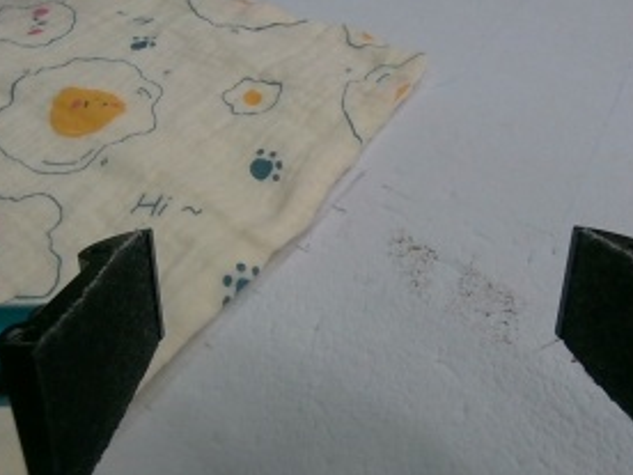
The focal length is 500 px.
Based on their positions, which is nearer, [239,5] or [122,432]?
[122,432]

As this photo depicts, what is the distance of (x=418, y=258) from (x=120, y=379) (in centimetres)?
11.5

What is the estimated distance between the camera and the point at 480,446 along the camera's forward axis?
13.2 cm

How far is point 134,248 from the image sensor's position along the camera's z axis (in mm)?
94

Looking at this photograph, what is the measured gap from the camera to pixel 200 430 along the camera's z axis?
0.433ft

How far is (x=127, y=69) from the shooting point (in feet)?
0.818

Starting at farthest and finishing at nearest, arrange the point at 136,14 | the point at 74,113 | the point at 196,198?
1. the point at 136,14
2. the point at 74,113
3. the point at 196,198

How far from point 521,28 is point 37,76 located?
0.265m

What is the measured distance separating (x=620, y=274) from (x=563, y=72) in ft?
0.702

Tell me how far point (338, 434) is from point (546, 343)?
2.78 inches

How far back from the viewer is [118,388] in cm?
8.2

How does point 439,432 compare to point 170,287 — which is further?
point 170,287

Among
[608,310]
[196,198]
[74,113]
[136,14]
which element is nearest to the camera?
[608,310]

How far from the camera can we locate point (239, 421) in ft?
0.439

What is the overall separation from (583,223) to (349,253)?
89mm

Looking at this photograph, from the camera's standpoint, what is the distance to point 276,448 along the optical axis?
12.9cm

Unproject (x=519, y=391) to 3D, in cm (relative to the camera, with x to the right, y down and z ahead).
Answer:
(5.8, 4.4, 14.2)

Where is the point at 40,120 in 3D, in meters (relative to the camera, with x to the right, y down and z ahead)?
(-0.124, -0.052, 0.220)

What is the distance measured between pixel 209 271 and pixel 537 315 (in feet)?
0.352

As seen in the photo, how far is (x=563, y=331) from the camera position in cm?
9.8

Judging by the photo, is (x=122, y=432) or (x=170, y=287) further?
(x=170, y=287)

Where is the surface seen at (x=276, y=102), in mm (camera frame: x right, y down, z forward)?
(-19, -64, 233)

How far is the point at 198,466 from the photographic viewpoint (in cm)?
12.6
